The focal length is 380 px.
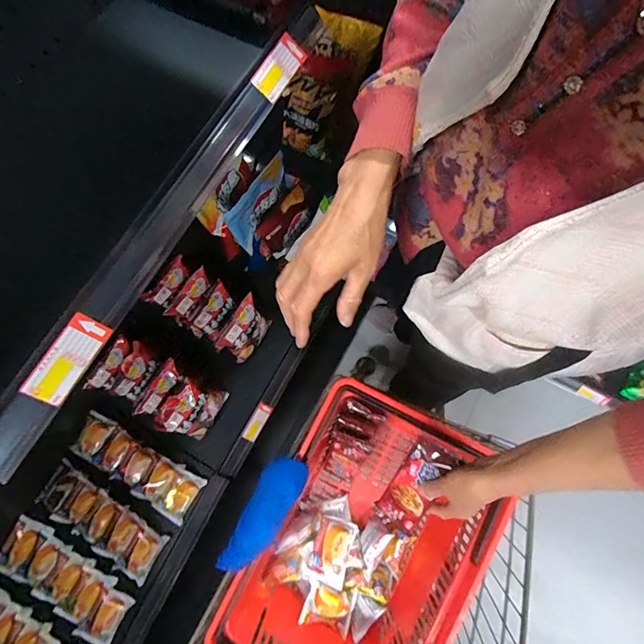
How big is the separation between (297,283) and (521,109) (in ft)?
0.734

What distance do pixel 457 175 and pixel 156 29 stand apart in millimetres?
462

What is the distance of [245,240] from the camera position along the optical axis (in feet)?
2.955

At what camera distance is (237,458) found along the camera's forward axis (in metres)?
0.895

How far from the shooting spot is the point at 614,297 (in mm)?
207

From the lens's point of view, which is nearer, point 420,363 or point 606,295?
point 606,295

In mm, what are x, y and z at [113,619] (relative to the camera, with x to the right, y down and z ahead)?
(-422, 602, 771)

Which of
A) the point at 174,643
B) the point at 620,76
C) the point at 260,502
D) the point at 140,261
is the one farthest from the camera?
the point at 174,643

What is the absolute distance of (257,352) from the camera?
3.151ft

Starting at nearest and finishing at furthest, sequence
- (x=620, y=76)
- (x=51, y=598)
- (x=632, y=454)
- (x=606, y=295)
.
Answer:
1. (x=620, y=76)
2. (x=606, y=295)
3. (x=632, y=454)
4. (x=51, y=598)

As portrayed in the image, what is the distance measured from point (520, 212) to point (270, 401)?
0.778 meters

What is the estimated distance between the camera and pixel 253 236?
912 mm

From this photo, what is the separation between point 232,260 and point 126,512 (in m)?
0.635

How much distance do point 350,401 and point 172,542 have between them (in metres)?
0.529

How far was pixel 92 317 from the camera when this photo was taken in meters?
0.401

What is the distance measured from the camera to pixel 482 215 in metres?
0.293

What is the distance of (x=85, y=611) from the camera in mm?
770

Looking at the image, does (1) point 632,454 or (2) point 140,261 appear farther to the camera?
(2) point 140,261

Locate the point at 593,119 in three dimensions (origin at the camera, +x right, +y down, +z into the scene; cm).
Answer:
(14.3, -10.7, 20.1)

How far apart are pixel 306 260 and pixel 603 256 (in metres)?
0.232

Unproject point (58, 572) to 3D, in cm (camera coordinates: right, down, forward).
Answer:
(-55.1, 52.2, 79.5)

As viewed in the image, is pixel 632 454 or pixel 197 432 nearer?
pixel 632 454

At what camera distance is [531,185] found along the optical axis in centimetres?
24.7
